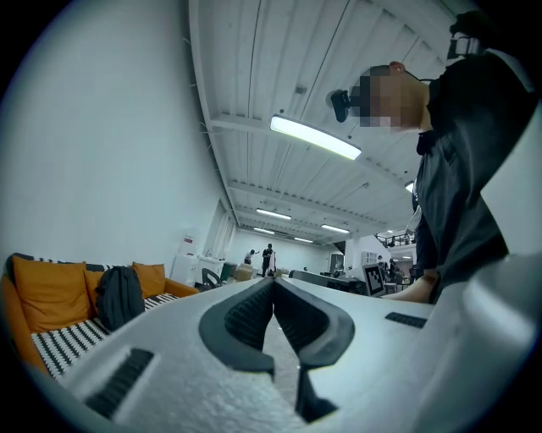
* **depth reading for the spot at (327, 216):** 408cm
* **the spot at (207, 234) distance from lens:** 294cm
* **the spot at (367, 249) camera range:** 499cm
